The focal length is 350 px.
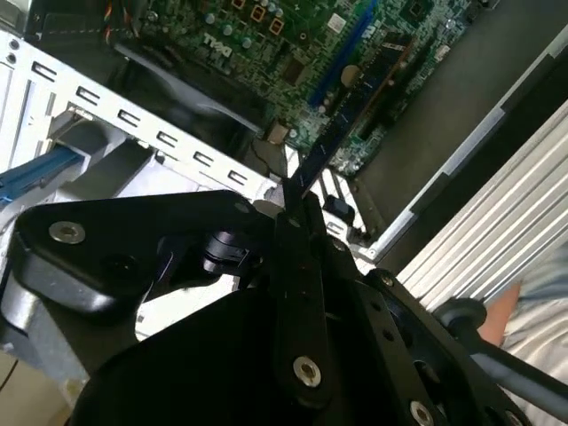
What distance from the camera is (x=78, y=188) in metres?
0.250

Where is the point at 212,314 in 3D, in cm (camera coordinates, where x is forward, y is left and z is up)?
(7.5, 1.5, -2.2)

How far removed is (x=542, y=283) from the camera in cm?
79.6

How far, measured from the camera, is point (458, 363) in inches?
3.42

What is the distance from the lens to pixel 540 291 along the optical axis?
0.801m

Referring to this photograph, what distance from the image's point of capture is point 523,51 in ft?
0.761

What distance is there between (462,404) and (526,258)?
0.463m

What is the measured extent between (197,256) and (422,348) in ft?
0.225

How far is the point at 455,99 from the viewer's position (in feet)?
0.912

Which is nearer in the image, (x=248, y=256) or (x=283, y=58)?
(x=248, y=256)

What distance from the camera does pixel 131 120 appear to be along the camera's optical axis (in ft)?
0.615

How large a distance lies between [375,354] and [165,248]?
0.180 ft

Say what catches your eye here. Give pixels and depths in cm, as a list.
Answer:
- person (532,311): 82.1 cm
- dark strip (323,151): 15.0 cm

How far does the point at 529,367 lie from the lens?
1.417 ft

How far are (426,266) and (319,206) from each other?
356 millimetres

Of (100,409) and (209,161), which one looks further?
(209,161)

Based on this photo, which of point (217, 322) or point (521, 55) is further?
point (521, 55)

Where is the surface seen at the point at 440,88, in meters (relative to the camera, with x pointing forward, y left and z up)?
(0.306, -0.138, 0.109)
